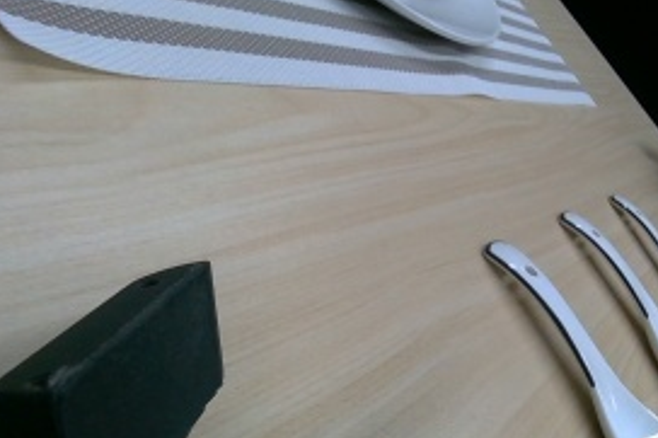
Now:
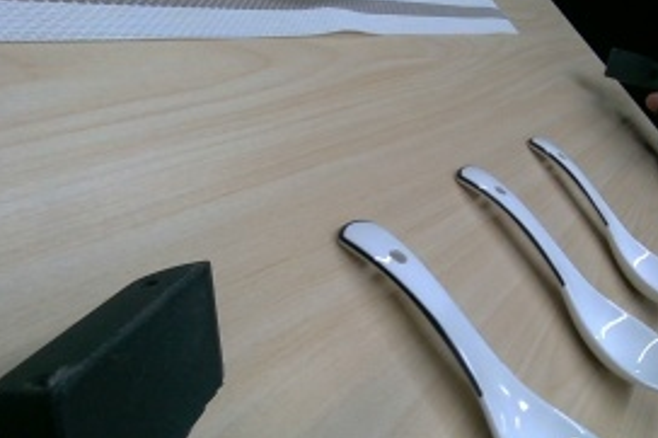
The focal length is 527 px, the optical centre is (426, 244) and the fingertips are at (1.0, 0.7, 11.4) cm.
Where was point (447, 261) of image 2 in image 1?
[561, 282]
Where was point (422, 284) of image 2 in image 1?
[548, 293]
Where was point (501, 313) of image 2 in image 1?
[601, 329]
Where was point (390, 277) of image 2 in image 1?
[525, 284]
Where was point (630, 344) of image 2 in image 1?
out of view
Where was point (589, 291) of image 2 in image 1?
out of view
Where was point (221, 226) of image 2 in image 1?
[407, 232]
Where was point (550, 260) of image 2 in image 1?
[635, 293]
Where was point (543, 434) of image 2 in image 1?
[637, 425]
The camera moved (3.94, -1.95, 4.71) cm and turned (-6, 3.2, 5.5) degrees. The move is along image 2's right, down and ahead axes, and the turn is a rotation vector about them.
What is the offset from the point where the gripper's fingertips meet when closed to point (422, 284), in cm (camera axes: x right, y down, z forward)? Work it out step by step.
Same point in image 1: (548, 293)
Lens distortion: small
Without the rotation = (548, 293) rotated by (6, -3.2, -5.5) degrees = (518, 227)
Parallax in x = 518 - 422 = 96 px
Pixels from centre = 518 - 426 = 92 px
Depth = (focal length × move right - pixels from centre × move ahead) / parallax = (527 × 3.94 - 92 × 4.71) / 96 = (2076.38 - 433.32) / 96 = 1643.06 / 96 = 17.1 cm
Right of the camera = (x - centre x) × depth / focal length = (422 - 426) × 17.1 / 527 = -0.1 cm
Down from the camera = (y - centre y) × depth / focal length = (284 - 244) × 17.1 / 527 = 1.3 cm
From the fingertips = (right, down, depth) - fingertips = (-0.1, 1.3, 17.1) - (1.0, 0.7, 11.4) = (-1.1, 0.6, 5.7) cm
Between the fingers? no
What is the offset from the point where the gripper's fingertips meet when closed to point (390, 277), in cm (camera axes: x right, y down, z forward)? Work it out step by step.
Same point in image 1: (525, 284)
Lens distortion: small
Without the rotation = (525, 284) rotated by (6, -3.2, -5.5) degrees = (495, 221)
Parallax in x = 495 - 390 = 105 px
Pixels from centre = 495 - 426 = 69 px
Depth = (focal length × move right - pixels from centre × move ahead) / parallax = (527 × 3.94 - 69 × 4.71) / 105 = (2076.38 - 324.99) / 105 = 1751.39 / 105 = 16.7 cm
Right of the camera = (x - centre x) × depth / focal length = (390 - 426) × 16.7 / 527 = -1.1 cm
Down from the camera = (y - centre y) × depth / focal length = (277 - 244) × 16.7 / 527 = 1.0 cm
From the fingertips = (right, down, depth) - fingertips = (-1.1, 1.0, 16.7) - (1.0, 0.7, 11.4) = (-2.1, 0.3, 5.3) cm
Between the fingers? no
